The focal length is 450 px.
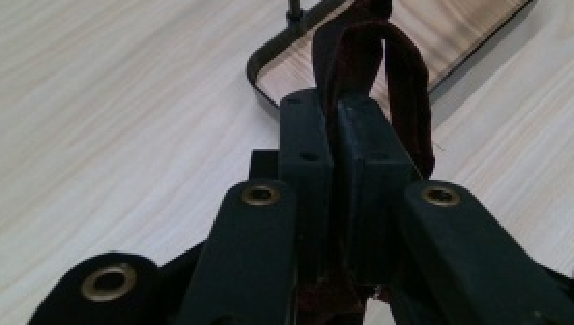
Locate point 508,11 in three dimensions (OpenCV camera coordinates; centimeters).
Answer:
(15.4, -10.5, 30.2)

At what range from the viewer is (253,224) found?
7.1 cm

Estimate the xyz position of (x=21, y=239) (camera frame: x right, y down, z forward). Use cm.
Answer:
(-17.0, 4.9, 29.4)

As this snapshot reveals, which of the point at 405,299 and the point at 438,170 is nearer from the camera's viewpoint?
the point at 405,299

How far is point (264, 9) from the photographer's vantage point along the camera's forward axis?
0.337 metres

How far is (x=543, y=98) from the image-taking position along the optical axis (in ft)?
0.945

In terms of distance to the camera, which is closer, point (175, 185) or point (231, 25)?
point (175, 185)

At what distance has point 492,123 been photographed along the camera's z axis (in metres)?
0.286

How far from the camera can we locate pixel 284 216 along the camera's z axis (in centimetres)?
7.3

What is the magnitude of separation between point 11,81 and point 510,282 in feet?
1.231

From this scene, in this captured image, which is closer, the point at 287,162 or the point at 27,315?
the point at 287,162

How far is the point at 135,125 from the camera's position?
0.314 metres

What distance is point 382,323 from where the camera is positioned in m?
0.254

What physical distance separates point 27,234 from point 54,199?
2.7 cm

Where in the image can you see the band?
(369, 46)

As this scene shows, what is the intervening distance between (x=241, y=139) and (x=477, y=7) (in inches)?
7.44

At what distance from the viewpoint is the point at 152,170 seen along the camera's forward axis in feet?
0.987

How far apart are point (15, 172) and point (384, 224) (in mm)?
304
